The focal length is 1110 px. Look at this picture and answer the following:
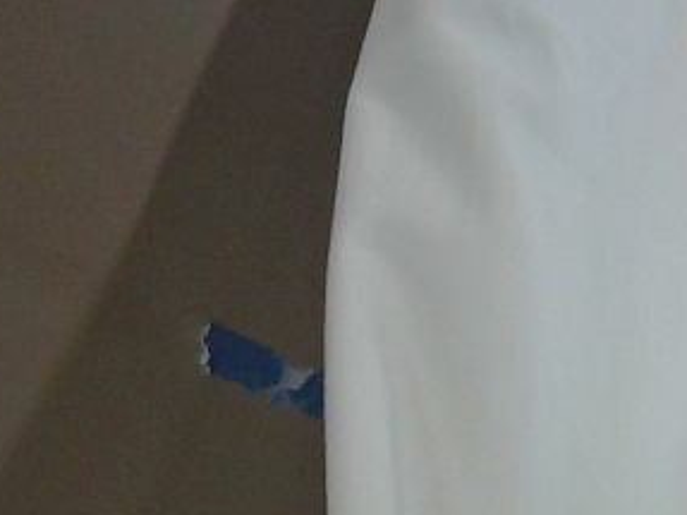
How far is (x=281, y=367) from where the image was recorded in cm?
26.4

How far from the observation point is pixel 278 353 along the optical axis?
0.264m

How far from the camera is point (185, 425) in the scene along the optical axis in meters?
0.259

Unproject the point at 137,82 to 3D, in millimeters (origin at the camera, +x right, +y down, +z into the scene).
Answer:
(-46, -39, 255)

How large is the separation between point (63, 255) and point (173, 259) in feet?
0.081

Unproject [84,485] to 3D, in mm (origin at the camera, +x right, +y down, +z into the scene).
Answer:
(-59, 52, 253)

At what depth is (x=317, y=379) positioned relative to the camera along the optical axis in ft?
0.873

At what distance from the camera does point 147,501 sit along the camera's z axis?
0.257 meters

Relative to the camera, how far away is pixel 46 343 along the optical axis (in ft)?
0.821

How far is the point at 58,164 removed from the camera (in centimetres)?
25.0

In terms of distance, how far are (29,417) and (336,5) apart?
0.118m

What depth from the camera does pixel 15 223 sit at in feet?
0.812

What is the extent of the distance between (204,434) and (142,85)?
0.081 m

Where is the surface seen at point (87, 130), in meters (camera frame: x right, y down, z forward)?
(-0.057, -0.028, 0.252)

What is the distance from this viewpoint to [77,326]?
9.92 inches
